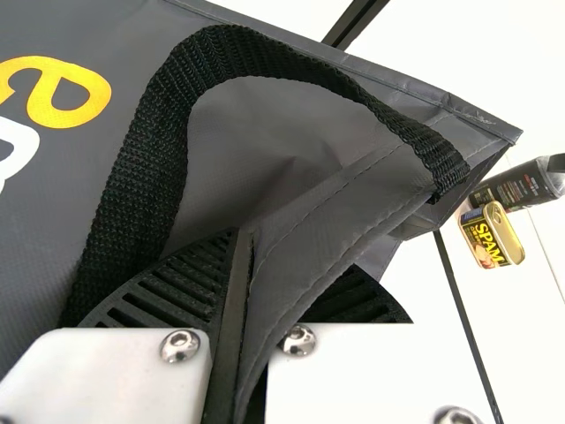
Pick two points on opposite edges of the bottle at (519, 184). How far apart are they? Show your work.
Physical span ~ 6.1 cm
Endpoints: (514, 167), (526, 206)
Span in pixels = sqrt((526 - 514)**2 + (206 - 167)**2) = 41 px
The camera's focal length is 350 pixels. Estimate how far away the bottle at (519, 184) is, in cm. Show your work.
Distance from the camera = focal length * physical span / span in pixels = 350 * 6.1 / 41 = 52.1 cm
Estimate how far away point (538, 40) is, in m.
0.50
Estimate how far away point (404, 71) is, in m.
0.51
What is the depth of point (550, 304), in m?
0.58
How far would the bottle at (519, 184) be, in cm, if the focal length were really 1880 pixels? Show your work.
Distance from the camera = focal length * physical span / span in pixels = 1880 * 6.1 / 41 = 279.7 cm
